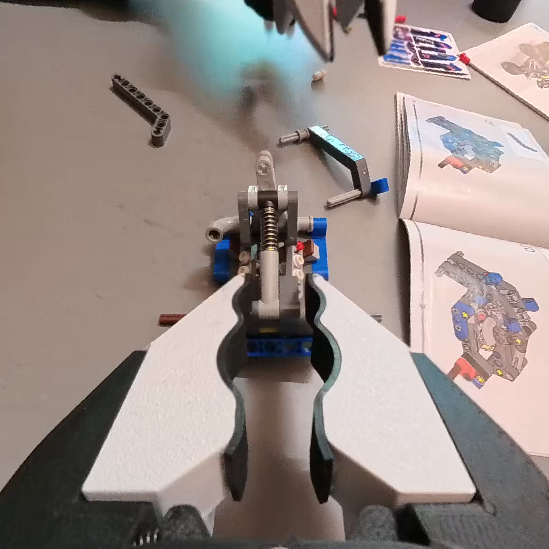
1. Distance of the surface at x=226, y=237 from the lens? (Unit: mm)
It's 194 millimetres away.
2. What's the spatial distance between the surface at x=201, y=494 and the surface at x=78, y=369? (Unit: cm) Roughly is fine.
Approximately 12 centimetres.
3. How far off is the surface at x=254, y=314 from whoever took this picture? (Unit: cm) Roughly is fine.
14 centimetres, roughly.
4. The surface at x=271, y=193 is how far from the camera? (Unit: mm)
154 millimetres.
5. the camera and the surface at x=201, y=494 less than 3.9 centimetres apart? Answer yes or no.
no
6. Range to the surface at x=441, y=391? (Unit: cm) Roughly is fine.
Roughly 8 centimetres from the viewpoint.
